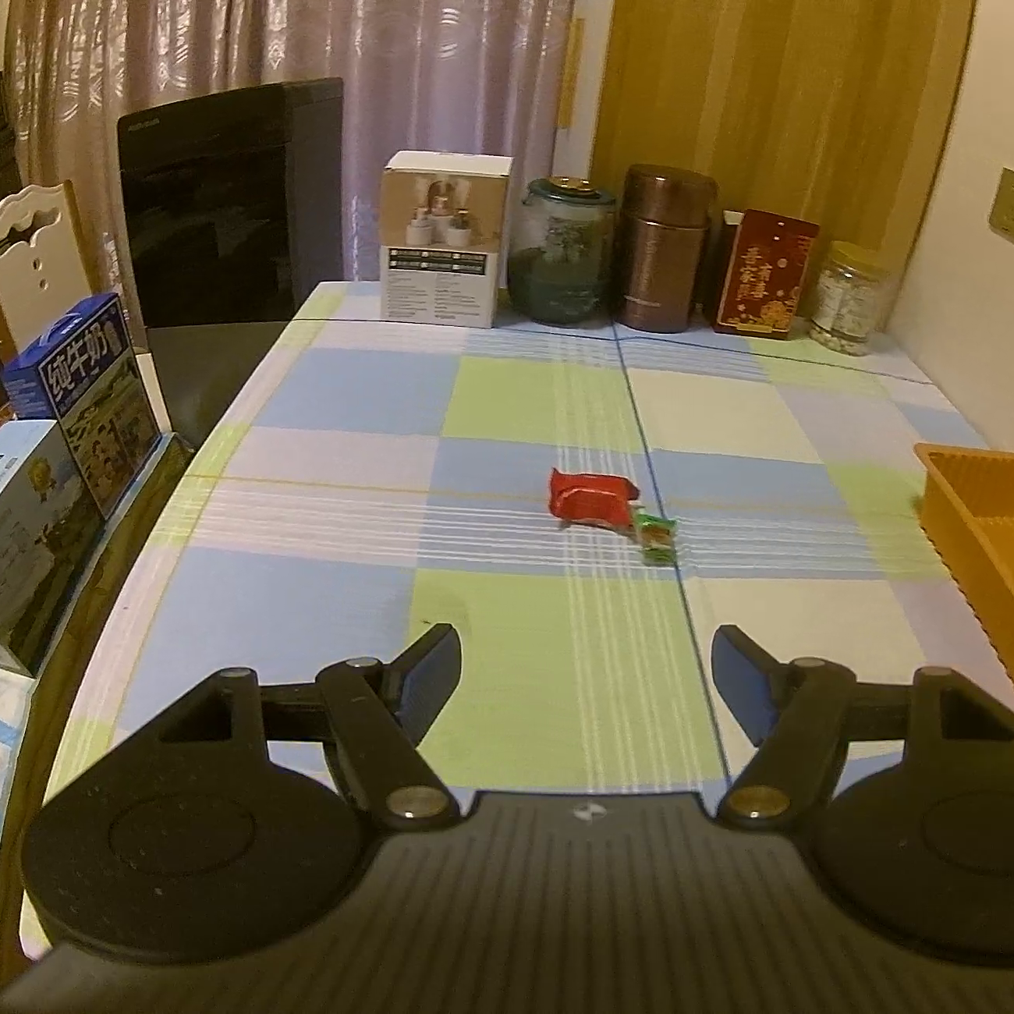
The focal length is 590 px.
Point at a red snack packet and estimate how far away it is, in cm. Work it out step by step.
Location: (584, 498)
Edge pixels: (550, 491), (627, 504)
Span in the image = √((627 - 550)² + (504 - 491)²) = 78 px
Actual span ≈ 5.5 cm
Depth = focal length · actual span / span in the image = 590 · 5.5 / 78 = 41.6 cm
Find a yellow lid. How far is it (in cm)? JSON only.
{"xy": [848, 255], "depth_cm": 66.8}
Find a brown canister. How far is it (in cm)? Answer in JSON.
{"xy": [666, 206], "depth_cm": 59.9}
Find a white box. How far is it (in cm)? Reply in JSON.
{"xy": [441, 202], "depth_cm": 53.8}
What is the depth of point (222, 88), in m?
1.010
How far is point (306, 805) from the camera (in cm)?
5.5
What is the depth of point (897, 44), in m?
0.524
